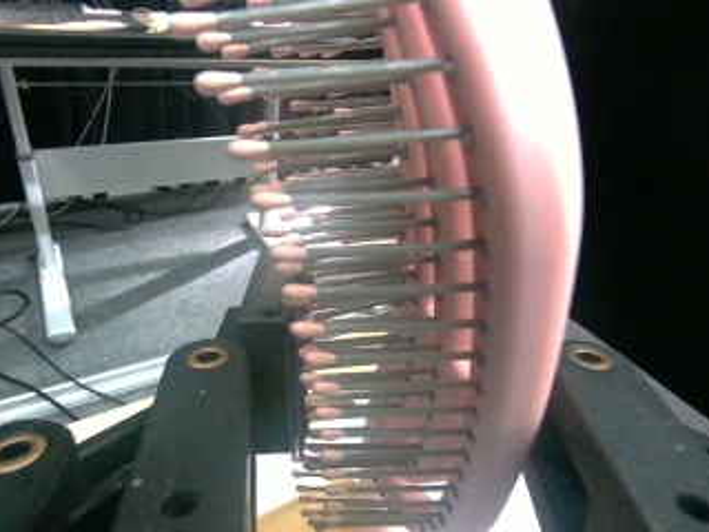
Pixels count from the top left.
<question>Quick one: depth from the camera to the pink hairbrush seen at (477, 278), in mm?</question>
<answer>~61 millimeters</answer>
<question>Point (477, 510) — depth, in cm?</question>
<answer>~7.9 centimeters</answer>
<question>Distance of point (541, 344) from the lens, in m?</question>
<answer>~0.062 meters</answer>
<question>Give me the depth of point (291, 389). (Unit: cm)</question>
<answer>~8.1 centimeters</answer>
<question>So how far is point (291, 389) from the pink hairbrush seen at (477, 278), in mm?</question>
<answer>~38 millimeters</answer>
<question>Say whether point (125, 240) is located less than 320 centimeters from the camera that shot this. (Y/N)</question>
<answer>Y</answer>
